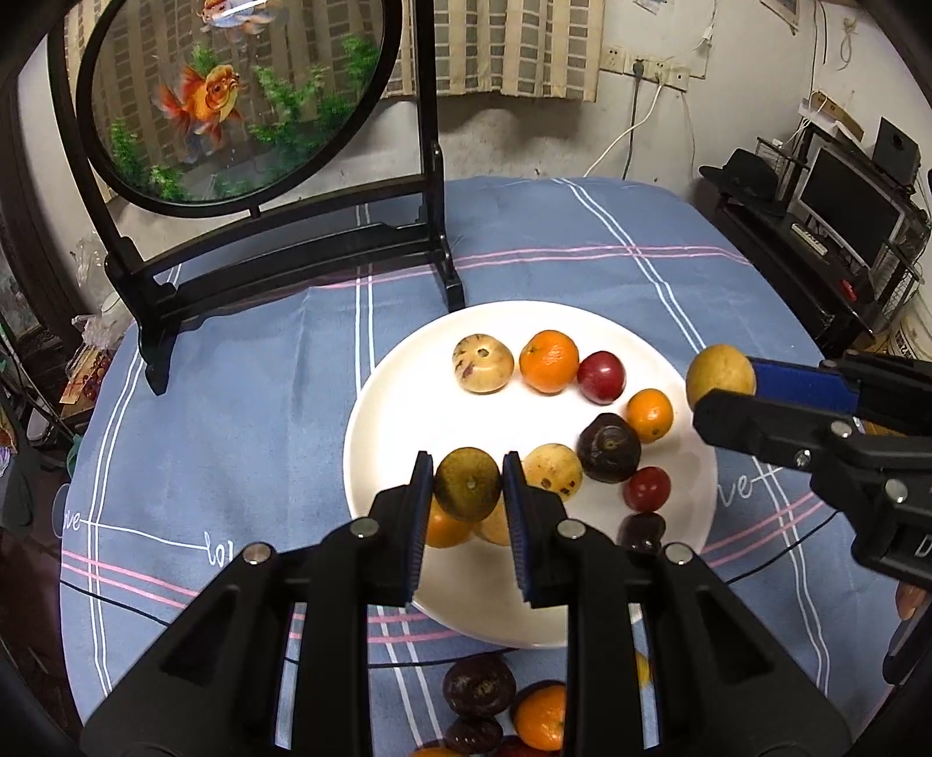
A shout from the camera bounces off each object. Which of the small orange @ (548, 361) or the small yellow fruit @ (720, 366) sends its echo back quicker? The small yellow fruit.
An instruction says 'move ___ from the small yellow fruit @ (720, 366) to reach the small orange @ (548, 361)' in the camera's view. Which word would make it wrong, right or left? Right.
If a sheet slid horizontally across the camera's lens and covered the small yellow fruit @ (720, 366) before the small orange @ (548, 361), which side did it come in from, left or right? Right.
